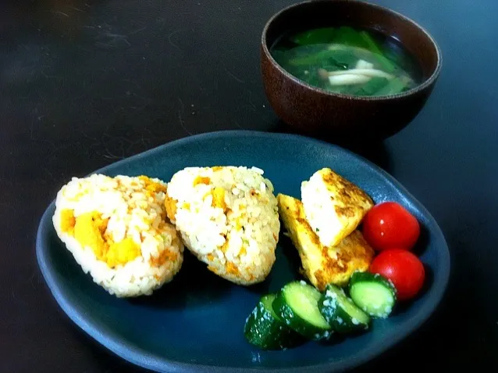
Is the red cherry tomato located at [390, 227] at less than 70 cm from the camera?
Yes.

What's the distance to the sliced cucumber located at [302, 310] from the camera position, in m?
The depth is 0.390 m.

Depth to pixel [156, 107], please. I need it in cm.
53.4 cm.

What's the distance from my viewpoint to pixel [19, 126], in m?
That's 0.508 m.

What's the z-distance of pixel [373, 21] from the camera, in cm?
It's about 50.0 cm away.

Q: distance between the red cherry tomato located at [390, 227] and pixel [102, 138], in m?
About 0.187 m, straight-line.

